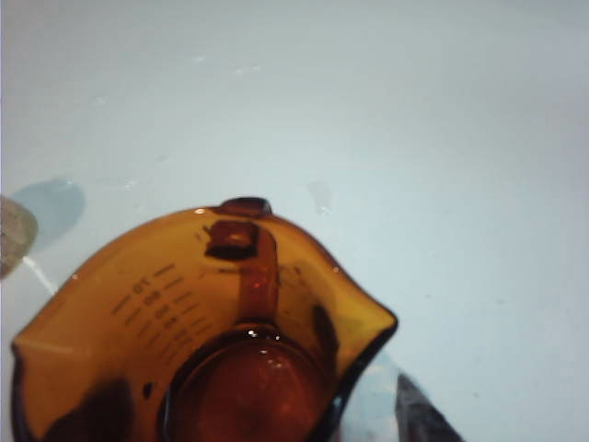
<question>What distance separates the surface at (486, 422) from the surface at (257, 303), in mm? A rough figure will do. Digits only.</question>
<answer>71</answer>
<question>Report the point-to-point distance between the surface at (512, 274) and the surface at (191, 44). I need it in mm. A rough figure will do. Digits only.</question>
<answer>238</answer>
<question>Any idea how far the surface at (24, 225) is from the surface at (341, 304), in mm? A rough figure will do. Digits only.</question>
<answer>156</answer>
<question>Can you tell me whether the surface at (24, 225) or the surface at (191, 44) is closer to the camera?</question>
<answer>surface at (24, 225)</answer>
